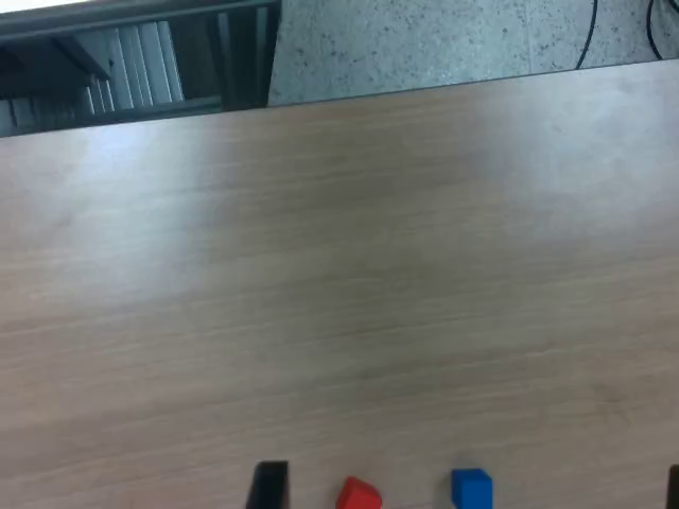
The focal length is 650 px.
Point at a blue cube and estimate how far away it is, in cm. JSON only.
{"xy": [472, 485], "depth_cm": 50.2}
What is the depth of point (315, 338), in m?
0.51
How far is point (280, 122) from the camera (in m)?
0.50
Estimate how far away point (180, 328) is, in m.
0.49
